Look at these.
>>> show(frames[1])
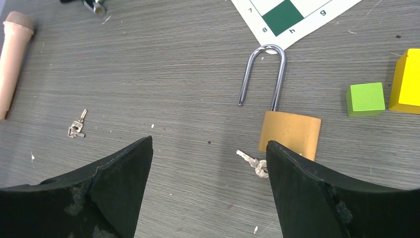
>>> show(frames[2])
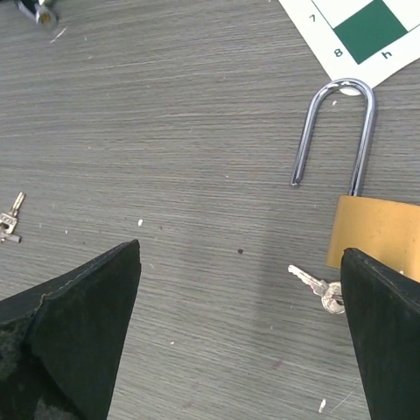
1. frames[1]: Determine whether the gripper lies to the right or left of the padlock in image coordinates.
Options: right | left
left
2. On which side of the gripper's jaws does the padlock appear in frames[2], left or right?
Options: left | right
right
